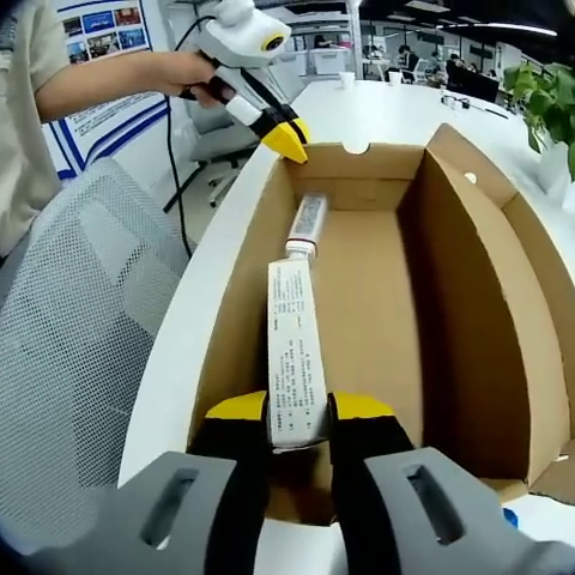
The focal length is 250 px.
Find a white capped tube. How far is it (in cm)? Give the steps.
Location: (308, 215)
Opposite edges: (292, 222), (321, 230)
Size in the image = √((321 - 292)² + (230 - 222)²) = 30 px
Real size ≈ 2.9 cm
Distance from the camera = focal length × real size / size in the image = 250 × 2.9 / 30 = 24.2 cm
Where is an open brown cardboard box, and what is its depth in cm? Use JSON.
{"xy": [478, 300], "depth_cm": 13.0}
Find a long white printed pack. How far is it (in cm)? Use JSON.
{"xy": [296, 347], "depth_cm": 12.6}
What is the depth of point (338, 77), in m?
1.496
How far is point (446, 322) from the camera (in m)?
0.170
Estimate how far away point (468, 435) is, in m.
0.108
